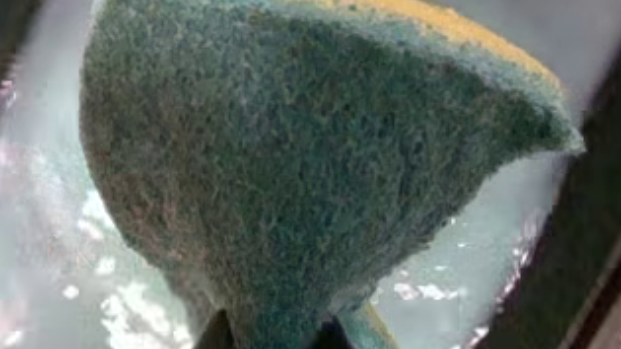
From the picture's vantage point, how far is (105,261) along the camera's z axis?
8.36 inches

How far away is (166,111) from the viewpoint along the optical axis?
8.3cm

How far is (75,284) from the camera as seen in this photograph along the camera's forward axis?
8.42 inches

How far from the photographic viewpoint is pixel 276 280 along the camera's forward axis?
0.08 m

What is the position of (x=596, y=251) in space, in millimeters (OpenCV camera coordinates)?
(80, 21, 187)

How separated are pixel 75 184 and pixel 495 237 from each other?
0.453 ft

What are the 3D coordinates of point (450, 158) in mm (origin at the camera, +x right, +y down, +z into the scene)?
(18, -2, 83)

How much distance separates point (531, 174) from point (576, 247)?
0.089ft

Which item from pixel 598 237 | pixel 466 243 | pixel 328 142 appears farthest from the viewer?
pixel 466 243

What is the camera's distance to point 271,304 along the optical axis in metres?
0.08

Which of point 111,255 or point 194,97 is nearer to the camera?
point 194,97

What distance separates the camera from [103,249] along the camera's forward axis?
211 millimetres

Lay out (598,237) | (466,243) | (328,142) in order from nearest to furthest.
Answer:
1. (328,142)
2. (598,237)
3. (466,243)

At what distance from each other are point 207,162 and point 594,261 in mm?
142

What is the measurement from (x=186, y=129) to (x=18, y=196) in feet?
0.49

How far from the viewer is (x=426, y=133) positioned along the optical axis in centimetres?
8.0

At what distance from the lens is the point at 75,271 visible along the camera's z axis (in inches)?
8.38

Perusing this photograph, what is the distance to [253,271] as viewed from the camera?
0.08m

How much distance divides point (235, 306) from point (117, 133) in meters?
0.03

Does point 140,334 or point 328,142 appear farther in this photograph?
point 140,334

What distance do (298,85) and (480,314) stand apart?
16.5cm

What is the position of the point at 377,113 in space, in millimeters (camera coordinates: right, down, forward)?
(8, -7, 78)

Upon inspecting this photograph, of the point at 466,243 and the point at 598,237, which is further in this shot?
the point at 466,243
